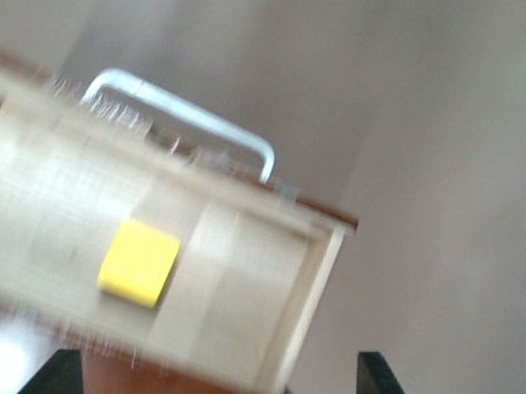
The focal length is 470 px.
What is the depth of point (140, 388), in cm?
32.3
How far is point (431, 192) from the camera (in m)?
0.595
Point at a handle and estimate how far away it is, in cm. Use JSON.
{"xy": [183, 117], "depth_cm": 53.9}
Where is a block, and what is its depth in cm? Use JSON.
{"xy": [139, 263], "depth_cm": 38.9}
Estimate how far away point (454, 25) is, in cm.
59.9
